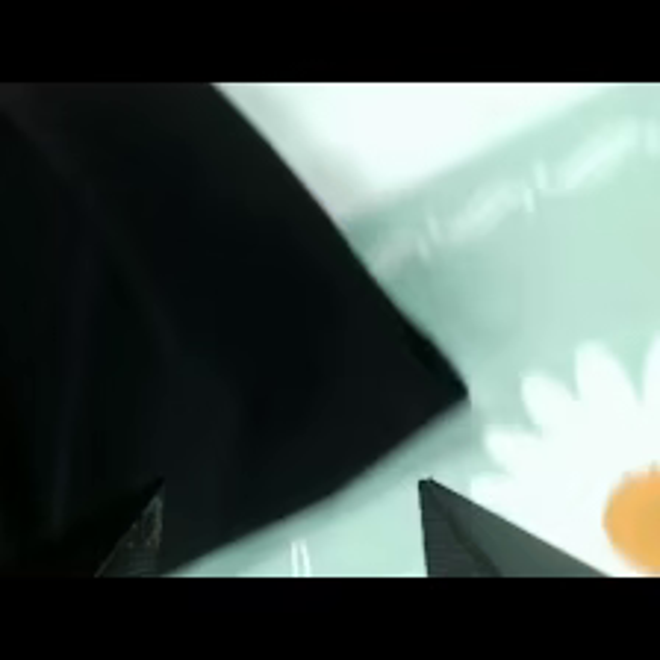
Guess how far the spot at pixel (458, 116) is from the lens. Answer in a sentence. The spot at pixel (458, 116) has a depth from the camera of 21.0 cm.
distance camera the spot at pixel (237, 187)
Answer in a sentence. The spot at pixel (237, 187) is at a depth of 24.4 cm.
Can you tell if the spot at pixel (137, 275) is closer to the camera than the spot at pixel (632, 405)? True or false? False.
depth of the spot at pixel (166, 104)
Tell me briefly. The spot at pixel (166, 104) sits 24.9 cm from the camera.
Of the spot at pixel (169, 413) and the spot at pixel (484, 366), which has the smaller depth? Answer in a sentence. Comparing how far the spot at pixel (169, 413) and the spot at pixel (484, 366) are from the camera, the nearer is the spot at pixel (484, 366).
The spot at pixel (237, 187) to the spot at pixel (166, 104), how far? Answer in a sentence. In the real scene, the spot at pixel (237, 187) and the spot at pixel (166, 104) are separated by 4.1 cm, point to point.
